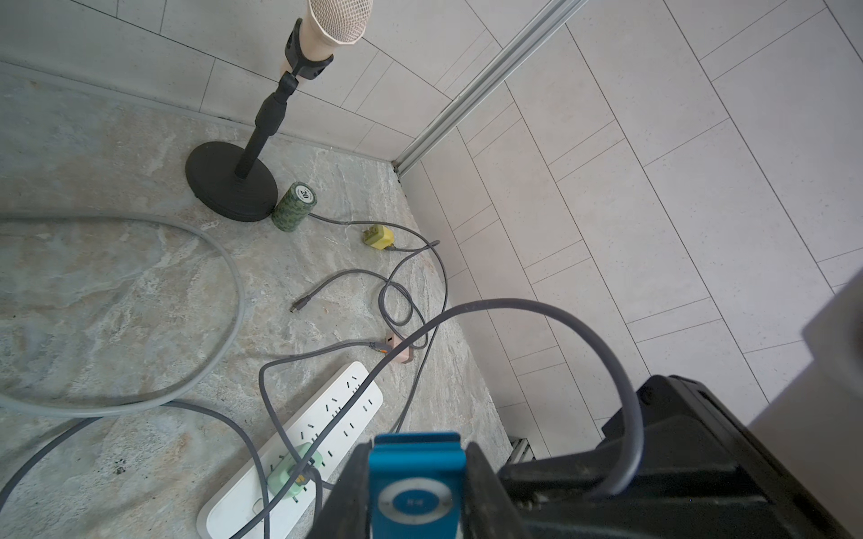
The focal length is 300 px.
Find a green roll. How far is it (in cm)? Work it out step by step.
Position in the image: (298, 201)
Edge pixels: (279, 228), (309, 186)
Apparent size = √((309 − 279)² + (228 − 186)²) = 52 px
Physical size ≈ 7.4 cm
Depth = focal length × physical size / apparent size = 300 × 7.4 / 52 = 42.7 cm
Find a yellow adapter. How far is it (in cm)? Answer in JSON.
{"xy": [379, 238], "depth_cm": 56.1}
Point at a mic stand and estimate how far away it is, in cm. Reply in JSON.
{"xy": [229, 178], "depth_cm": 40.2}
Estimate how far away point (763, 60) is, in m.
0.442
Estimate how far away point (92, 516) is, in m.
0.230
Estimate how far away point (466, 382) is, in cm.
63.3
